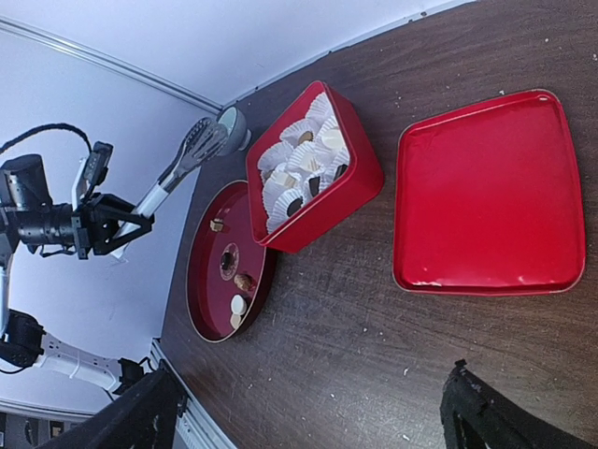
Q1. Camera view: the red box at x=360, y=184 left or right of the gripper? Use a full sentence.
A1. In the photo, the red box at x=360, y=184 is found to the right of the gripper.

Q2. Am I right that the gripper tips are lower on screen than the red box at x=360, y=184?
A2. Yes.

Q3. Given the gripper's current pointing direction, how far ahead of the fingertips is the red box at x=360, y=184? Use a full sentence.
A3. The approach-axis offset between the TCP and the red box at x=360, y=184 is 26.6 cm.

